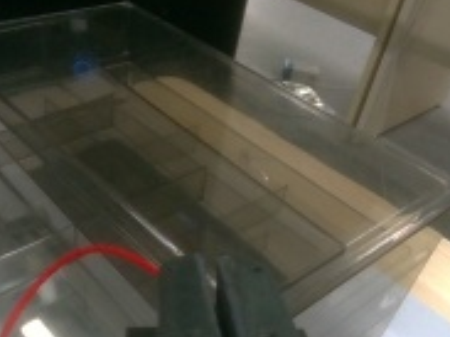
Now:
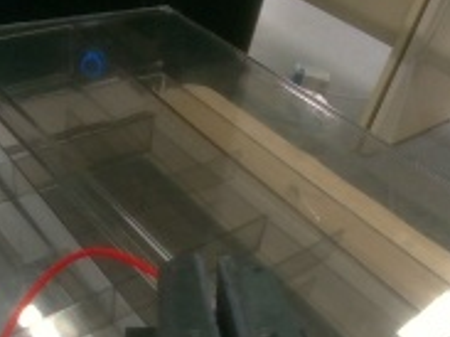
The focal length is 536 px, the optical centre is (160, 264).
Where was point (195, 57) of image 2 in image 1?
[155, 45]
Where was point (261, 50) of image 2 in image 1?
[252, 47]
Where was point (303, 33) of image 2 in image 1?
[292, 28]
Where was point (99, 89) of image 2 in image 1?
[72, 78]
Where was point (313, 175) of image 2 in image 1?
[259, 140]
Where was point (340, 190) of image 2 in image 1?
[282, 151]
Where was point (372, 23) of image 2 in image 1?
[355, 14]
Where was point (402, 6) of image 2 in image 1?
out of view
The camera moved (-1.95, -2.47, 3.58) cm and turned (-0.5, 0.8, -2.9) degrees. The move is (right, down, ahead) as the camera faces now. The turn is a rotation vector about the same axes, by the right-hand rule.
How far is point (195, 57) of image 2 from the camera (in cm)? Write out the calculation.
Match in image 1: (155, 45)
Lens distortion: small
Corrected for the turn = (155, 45) rotated by (0.5, -0.8, 2.9) degrees = (159, 39)
Shift in x = 159 - 195 = -36 px
Pixels from centre = 159 - 160 = -1 px
Depth = (focal length * move right - pixels from centre * move ahead) / shift = (536 * (-1.95) - (-1) * 3.58) / (-36) = (-1045.2 - (-3.58)) / (-36) = -1041.62 / (-36) = 28.9 cm
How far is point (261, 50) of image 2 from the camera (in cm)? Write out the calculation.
Match in image 1: (252, 47)
Lens distortion: small
Corrected for the turn = (252, 47) rotated by (0.5, -0.8, 2.9) degrees = (256, 47)
Shift in x = 256 - 261 = -5 px, too small to triangulate
Depth by eye: about 200.0 cm
